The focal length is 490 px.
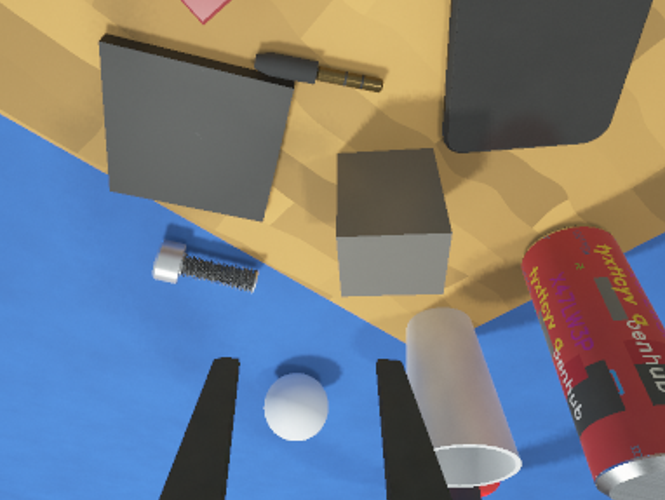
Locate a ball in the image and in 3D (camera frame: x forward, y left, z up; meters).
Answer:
[296, 406], at (0.375, 0.028, -0.119)

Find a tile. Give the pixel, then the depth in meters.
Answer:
[190,128], 0.232 meters

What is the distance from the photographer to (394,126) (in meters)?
0.240

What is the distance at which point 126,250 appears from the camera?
30.7 cm

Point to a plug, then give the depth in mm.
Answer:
[312,70], 210 mm

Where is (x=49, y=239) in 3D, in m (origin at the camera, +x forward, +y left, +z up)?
(0.301, 0.178, 0.007)

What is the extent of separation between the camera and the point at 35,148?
9.91 inches

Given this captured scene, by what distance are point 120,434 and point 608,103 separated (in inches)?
20.52

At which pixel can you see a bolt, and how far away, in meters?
[178,263], 0.285 meters

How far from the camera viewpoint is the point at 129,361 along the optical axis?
1.329 feet

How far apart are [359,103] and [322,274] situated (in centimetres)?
12.5

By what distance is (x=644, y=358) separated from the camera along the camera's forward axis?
22.3 cm

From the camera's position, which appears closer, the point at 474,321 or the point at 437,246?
the point at 437,246

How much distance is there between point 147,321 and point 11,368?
159mm

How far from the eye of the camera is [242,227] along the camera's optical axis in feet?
0.954

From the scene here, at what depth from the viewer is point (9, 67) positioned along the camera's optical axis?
0.219 meters

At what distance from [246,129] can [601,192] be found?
0.191 meters

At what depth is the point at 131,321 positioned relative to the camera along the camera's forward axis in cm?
36.3

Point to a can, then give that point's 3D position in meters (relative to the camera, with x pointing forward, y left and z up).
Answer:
[624,375], at (0.220, -0.126, -0.054)

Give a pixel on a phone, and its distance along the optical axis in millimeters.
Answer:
(547, 20), 196 millimeters

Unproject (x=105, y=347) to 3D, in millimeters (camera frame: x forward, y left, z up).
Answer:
(390, 184, -79)
